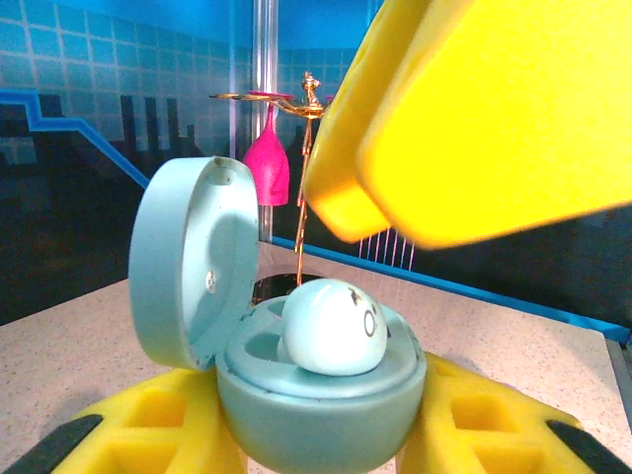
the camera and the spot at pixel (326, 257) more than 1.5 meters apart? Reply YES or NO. NO
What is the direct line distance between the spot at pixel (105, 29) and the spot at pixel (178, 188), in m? It comes to 0.623 meters.
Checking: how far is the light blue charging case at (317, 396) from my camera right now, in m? I'd estimate 0.058 meters.
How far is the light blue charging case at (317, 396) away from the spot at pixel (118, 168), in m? Roughly 0.643 meters in a straight line.
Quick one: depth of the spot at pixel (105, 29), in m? Roughly 0.543 meters from the viewpoint.
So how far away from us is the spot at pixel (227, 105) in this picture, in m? Its depth is about 0.778 meters.
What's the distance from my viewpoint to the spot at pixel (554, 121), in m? The depth is 0.036 meters.
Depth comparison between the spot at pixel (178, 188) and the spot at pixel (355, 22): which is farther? The farther one is the spot at pixel (355, 22).
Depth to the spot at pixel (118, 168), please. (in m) Around 0.605 meters.
